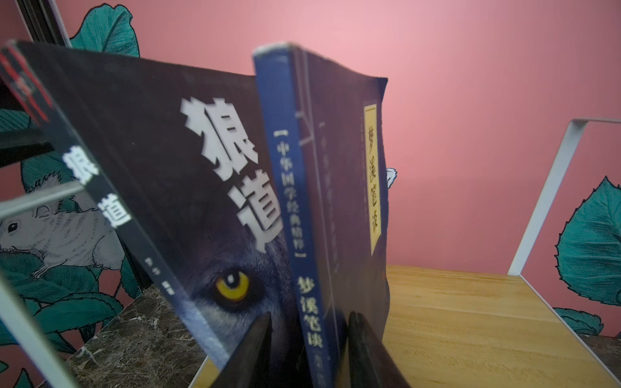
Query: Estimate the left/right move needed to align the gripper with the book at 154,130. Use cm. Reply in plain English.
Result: The TCP must translate sideways to align with the book at 154,130, by 7.0 cm left.
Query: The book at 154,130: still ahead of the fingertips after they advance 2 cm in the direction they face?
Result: Yes.
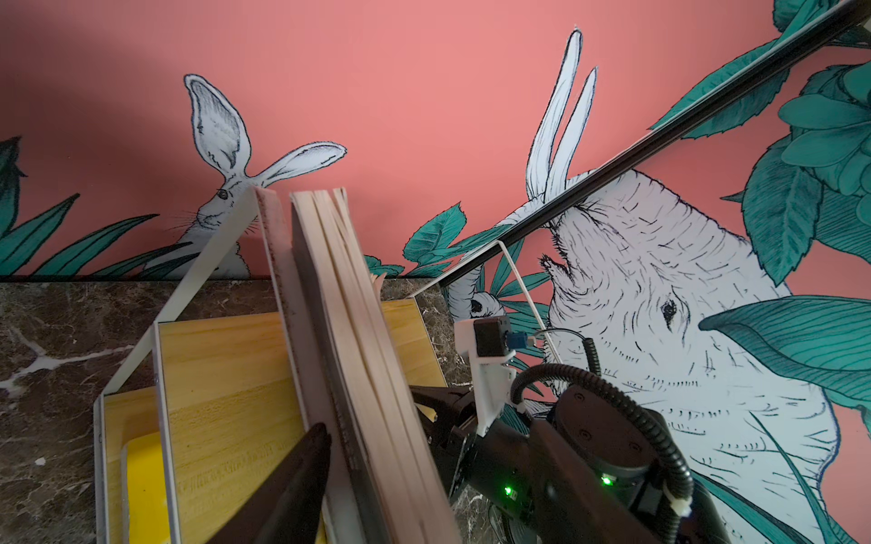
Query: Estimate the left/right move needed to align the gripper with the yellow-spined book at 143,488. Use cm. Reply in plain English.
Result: The TCP must translate sideways to align with the yellow-spined book at 143,488, by 25.8 cm left.
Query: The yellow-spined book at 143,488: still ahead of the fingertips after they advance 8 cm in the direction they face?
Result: Yes.
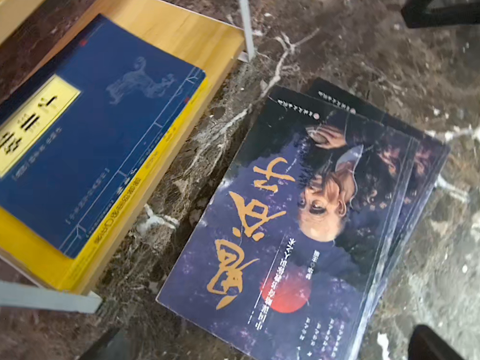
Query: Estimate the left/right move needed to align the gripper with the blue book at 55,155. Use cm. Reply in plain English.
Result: The TCP must translate sideways to align with the blue book at 55,155, by 17.9 cm left.
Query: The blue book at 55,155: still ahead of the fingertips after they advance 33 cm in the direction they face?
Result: No.
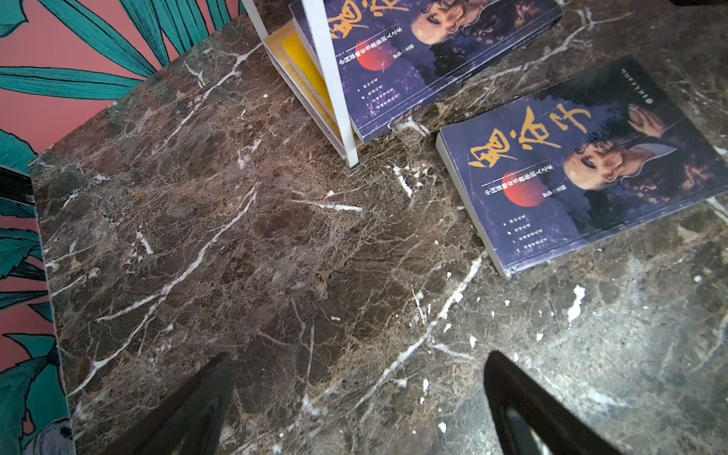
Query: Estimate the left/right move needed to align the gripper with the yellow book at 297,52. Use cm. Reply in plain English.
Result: The TCP must translate sideways to align with the yellow book at 297,52, by 6.9 cm left.
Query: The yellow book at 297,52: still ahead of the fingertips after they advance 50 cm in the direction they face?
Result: No.
